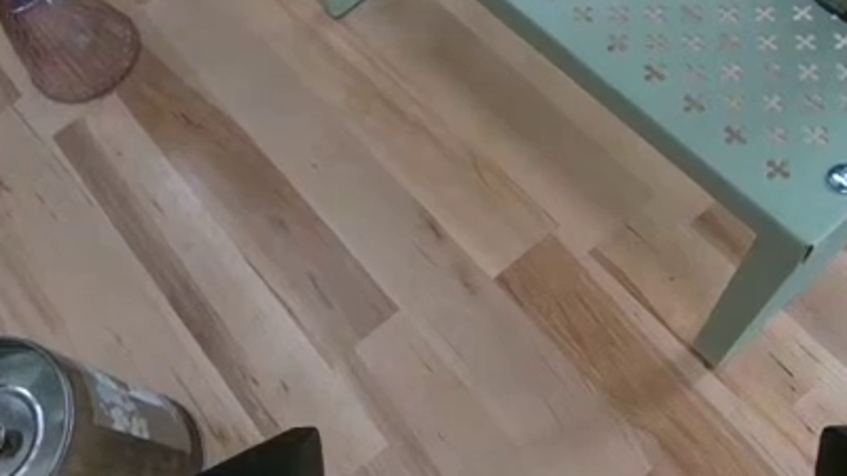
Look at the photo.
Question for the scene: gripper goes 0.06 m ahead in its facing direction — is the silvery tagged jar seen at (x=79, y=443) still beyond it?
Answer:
Yes.
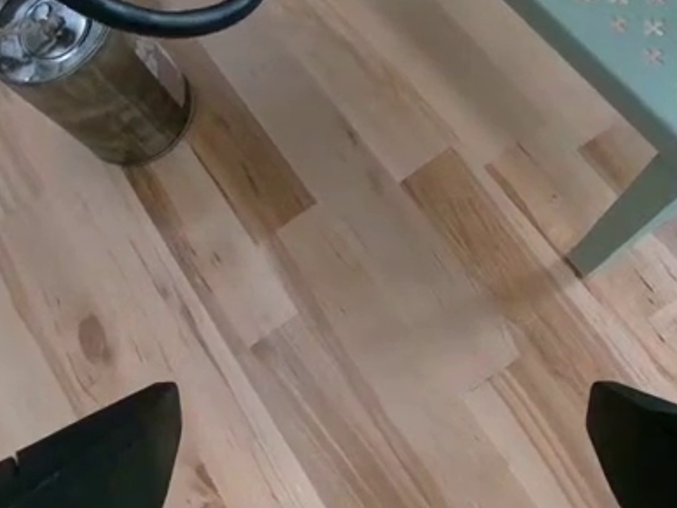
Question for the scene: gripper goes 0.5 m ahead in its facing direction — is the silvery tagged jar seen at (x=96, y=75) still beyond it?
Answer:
No.
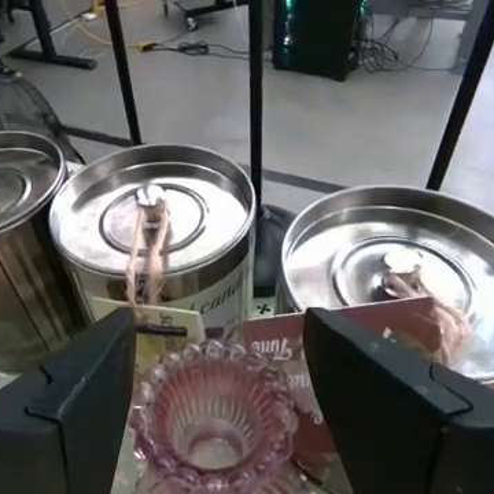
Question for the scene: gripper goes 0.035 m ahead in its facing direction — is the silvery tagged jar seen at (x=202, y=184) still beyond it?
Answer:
Yes.
